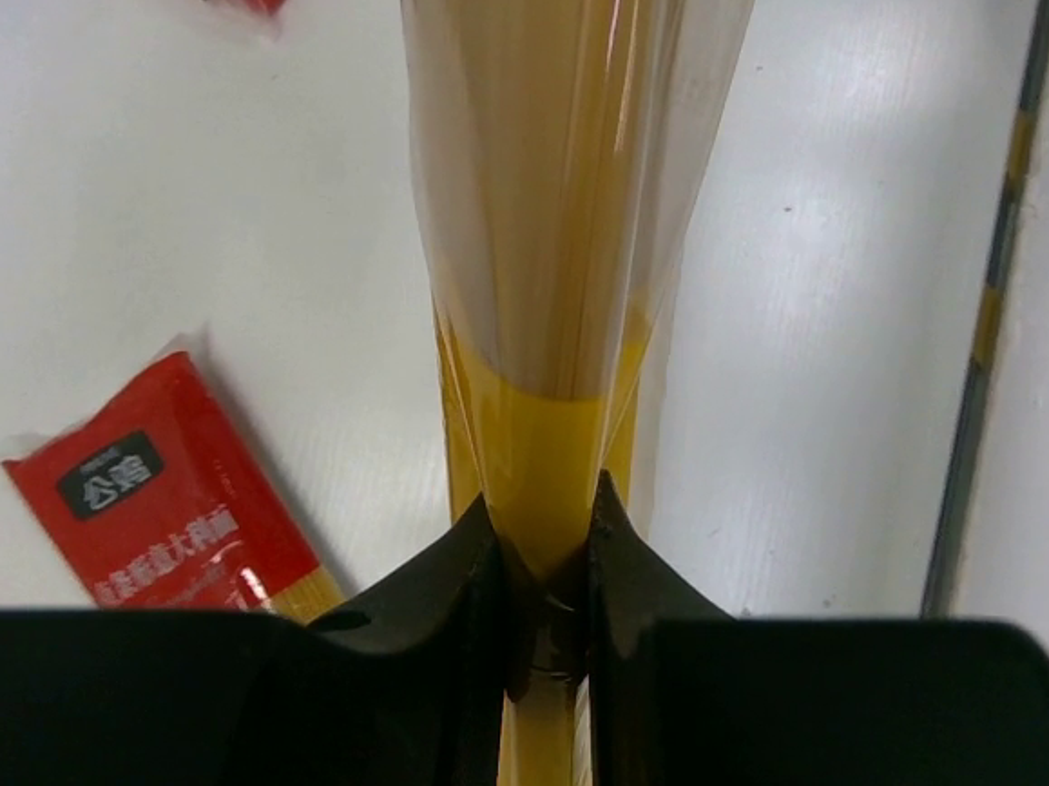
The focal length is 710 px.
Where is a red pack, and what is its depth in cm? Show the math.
Location: (151, 497)
Opposite edges: (86, 585), (261, 473)
Apparent span = sqrt((261 - 86)^2 + (585 - 473)^2) = 208 px
True span ≈ 7.7 cm
Distance from the camera = focal length * true span / apparent span = 710 * 7.7 / 208 = 26.3 cm
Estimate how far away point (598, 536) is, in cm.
10.7
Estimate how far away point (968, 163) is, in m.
0.350
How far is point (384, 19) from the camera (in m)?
0.326
